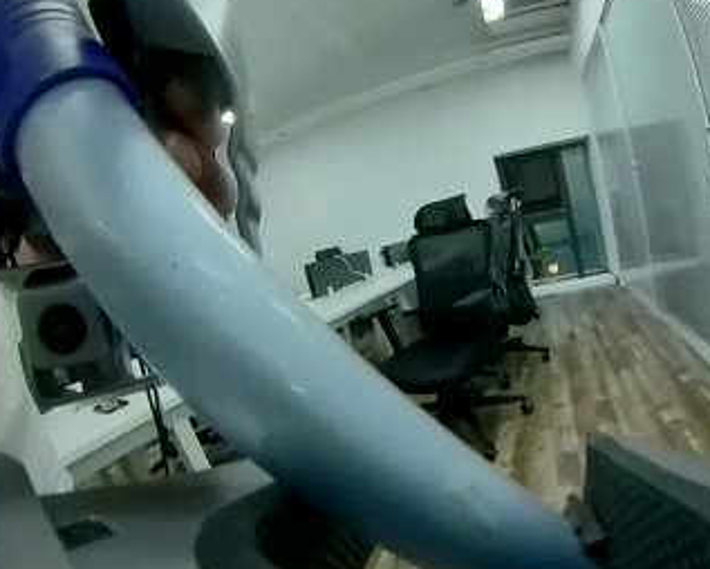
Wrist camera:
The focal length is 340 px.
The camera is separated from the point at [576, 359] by 1.9 m.
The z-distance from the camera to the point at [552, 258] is 3.8 m.
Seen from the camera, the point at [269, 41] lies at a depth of 3.4 m.
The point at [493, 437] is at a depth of 1.5 m.
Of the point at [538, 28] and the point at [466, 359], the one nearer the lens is the point at [466, 359].
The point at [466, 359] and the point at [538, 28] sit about 3.8 m from each other.
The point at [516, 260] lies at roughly 2.0 m from the camera.
